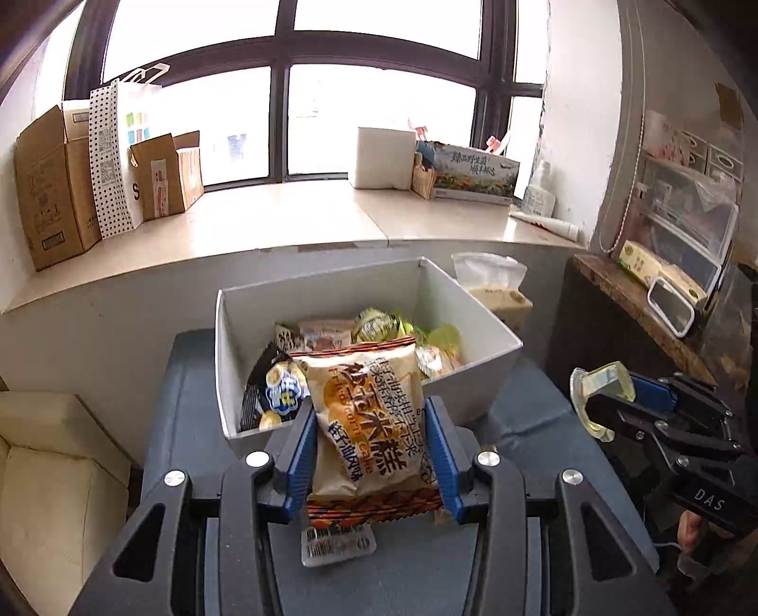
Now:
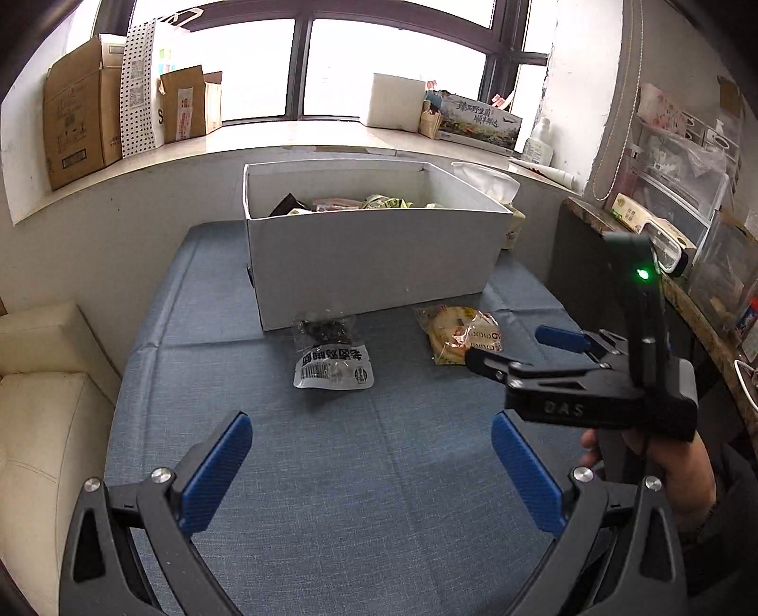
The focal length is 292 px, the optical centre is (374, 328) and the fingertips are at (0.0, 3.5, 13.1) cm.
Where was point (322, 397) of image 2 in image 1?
[327, 567]
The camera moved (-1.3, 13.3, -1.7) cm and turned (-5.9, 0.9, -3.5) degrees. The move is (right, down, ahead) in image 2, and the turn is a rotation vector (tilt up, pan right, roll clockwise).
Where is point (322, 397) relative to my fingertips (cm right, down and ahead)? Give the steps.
In image 1: (327, 567)
Lens distortion: too large to triangulate
Depth ≈ 23.8 cm
Right of the camera ≈ -4.4 cm
Down from the camera ≈ 5.8 cm
Offset = (right, down, depth) - fingertips = (-4.4, 5.8, 23.8) - (0.0, 3.5, 13.1) = (-4.4, 2.3, 10.7) cm
Is that point where the fingertips would close? no
